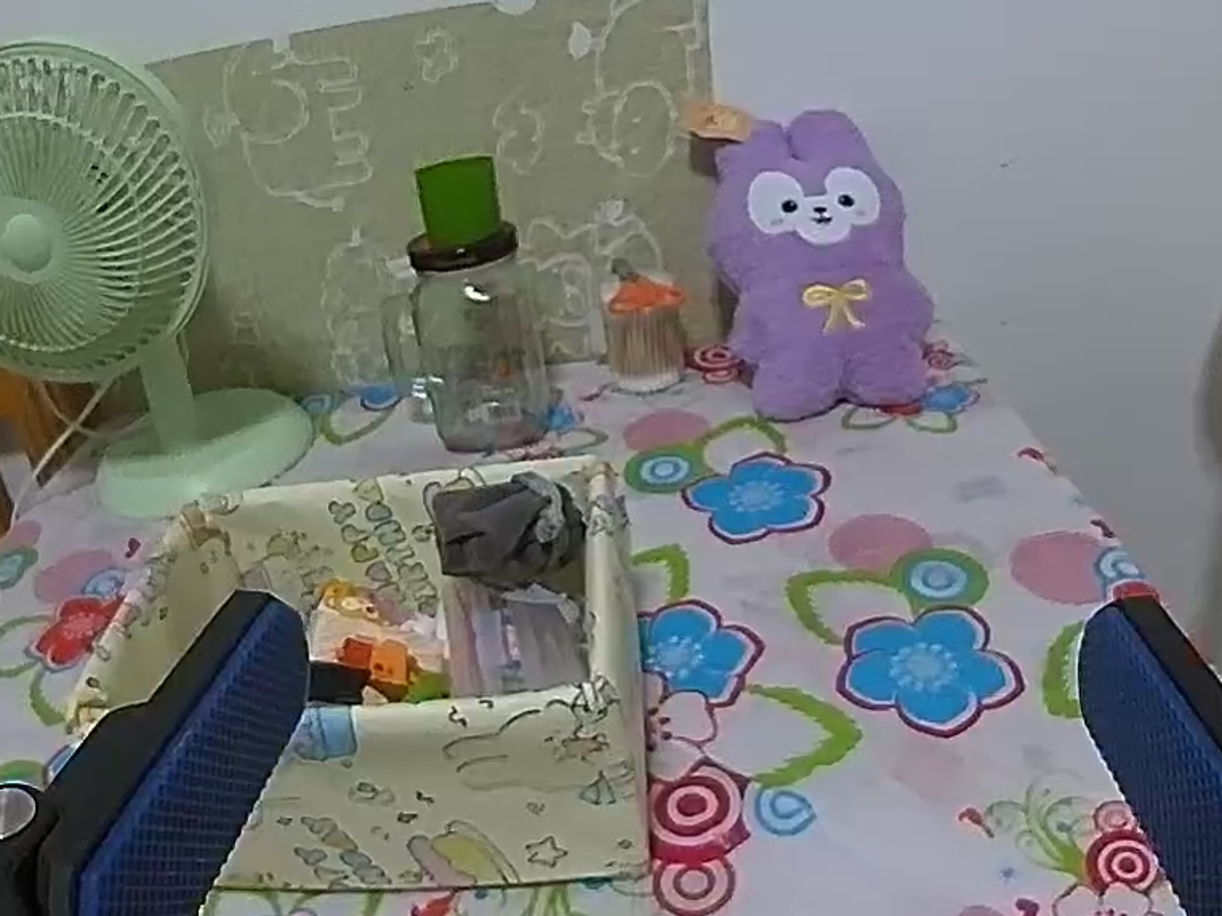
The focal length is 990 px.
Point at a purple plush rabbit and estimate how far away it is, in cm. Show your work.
Position in the image: (827, 273)
Opposite edges: (720, 288), (906, 251)
Apparent span = sqrt((906 - 720)^2 + (288 - 251)^2) = 190 px
True span: about 12.9 cm
Distance = focal length * true span / apparent span = 990 * 12.9 / 190 = 67.2 cm
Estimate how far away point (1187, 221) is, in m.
0.790
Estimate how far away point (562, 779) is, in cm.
29.1
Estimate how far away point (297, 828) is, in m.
0.292
